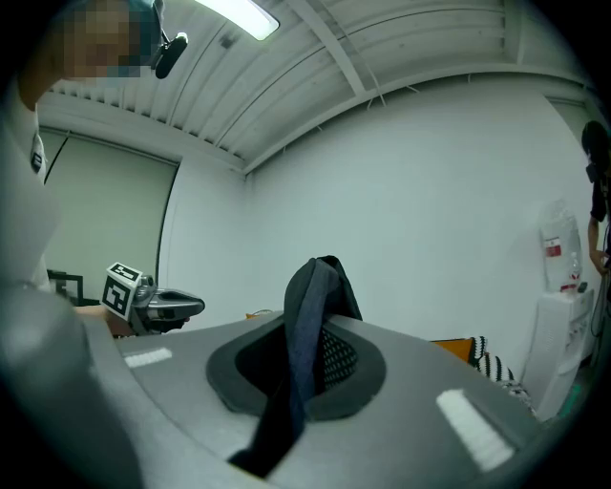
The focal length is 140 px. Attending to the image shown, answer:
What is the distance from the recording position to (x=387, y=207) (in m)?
1.061

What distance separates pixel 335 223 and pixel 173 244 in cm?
189.6

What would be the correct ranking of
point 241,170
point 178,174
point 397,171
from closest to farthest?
1. point 397,171
2. point 178,174
3. point 241,170

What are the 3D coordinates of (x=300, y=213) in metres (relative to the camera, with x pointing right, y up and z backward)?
(-0.052, 0.307, -1.586)

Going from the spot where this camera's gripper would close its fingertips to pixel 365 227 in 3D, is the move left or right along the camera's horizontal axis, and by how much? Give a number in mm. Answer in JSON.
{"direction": "right", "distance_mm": 511}

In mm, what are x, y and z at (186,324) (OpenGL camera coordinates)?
(-1445, -1018, -1328)

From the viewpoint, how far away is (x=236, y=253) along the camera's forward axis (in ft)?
6.681

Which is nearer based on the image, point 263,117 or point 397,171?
point 397,171

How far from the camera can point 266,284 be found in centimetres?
175.5

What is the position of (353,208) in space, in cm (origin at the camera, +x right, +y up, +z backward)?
(43.5, 28.9, -123.4)

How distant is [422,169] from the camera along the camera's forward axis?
0.905m

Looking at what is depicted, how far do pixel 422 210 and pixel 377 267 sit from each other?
0.560 m

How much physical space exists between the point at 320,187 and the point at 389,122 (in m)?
1.000

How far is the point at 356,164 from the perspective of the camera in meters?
1.259

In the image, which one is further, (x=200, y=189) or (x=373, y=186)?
(x=200, y=189)

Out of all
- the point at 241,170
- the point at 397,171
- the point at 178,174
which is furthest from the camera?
the point at 241,170

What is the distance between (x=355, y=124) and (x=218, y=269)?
248.9 centimetres

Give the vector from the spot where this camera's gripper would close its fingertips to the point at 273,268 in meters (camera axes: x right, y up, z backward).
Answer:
(-0.375, -0.285, -1.611)

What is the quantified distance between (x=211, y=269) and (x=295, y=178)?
163.0 cm

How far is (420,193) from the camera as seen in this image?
0.912 metres

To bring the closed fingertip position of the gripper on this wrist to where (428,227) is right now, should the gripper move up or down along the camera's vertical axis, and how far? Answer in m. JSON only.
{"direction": "up", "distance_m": 0.150}

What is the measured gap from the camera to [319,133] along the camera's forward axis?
1593 millimetres

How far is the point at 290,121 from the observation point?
1.598 meters

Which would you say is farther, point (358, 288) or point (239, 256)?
point (239, 256)

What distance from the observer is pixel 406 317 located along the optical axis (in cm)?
86.2

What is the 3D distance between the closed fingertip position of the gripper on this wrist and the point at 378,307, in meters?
1.157

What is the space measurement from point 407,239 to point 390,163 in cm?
67.3
